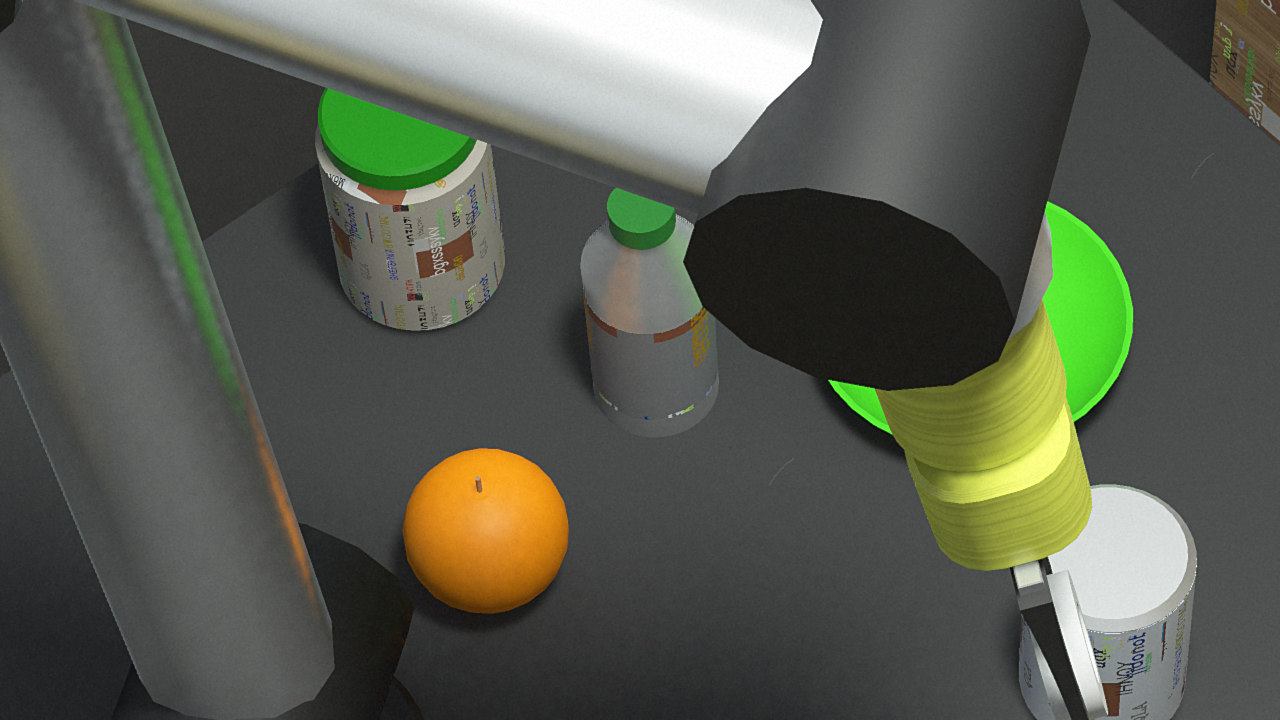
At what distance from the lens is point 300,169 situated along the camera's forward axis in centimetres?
272.2

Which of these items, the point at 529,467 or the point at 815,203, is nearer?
the point at 815,203

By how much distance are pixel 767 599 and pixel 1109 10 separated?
37.5cm

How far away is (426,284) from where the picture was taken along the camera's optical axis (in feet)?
7.005

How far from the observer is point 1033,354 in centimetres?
155.4

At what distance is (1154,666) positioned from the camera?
197.4 centimetres

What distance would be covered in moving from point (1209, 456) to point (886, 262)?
702 mm

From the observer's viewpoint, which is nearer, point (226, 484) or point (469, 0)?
point (469, 0)

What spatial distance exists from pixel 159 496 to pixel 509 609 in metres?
0.339

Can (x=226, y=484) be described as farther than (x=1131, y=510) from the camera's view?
No

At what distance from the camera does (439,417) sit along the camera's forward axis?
84.45 inches

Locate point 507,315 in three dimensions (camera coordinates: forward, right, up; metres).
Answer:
(2.175, -0.063, 0.021)

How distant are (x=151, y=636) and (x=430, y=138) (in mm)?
334

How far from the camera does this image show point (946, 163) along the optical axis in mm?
1427

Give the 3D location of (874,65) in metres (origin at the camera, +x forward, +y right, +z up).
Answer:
(1.441, 0.074, 0.093)

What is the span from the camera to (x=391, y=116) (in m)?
2.085

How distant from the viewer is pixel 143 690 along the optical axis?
190.9cm

